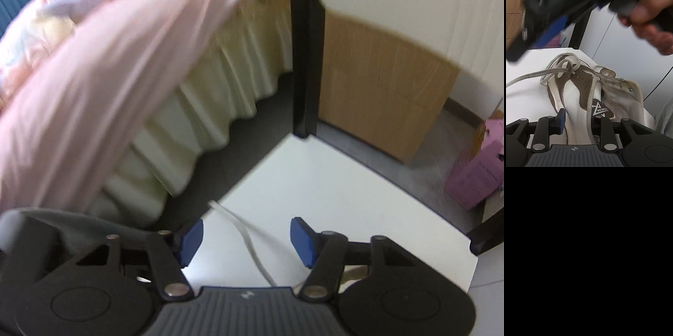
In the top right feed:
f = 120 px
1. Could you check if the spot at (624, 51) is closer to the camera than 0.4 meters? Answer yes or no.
no
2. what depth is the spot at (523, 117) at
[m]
0.170 meters
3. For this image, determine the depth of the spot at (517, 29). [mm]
511 millimeters
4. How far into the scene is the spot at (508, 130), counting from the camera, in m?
0.069 meters
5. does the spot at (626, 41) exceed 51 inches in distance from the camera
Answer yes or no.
no
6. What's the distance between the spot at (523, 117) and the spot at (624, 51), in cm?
50.7 centimeters
